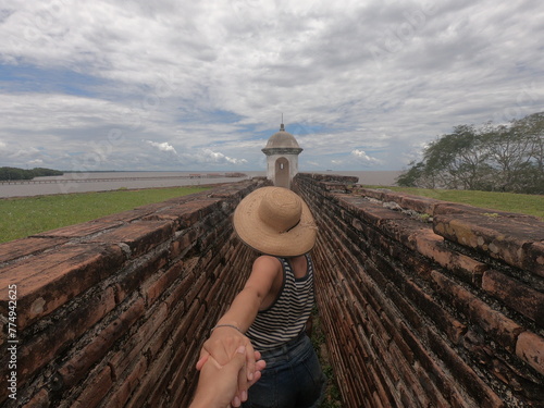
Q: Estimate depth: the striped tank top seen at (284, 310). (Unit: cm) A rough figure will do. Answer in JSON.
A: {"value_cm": 136}
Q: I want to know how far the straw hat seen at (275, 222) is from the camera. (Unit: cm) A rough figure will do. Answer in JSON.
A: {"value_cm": 134}
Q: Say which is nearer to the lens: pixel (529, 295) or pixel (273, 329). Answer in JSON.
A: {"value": "pixel (529, 295)"}
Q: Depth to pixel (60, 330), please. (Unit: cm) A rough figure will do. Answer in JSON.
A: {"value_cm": 89}
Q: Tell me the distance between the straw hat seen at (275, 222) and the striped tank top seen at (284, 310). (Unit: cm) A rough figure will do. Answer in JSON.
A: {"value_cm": 39}
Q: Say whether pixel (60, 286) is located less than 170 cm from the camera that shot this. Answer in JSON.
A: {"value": true}
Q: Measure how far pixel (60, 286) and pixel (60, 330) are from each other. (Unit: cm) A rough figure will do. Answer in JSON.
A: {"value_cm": 12}
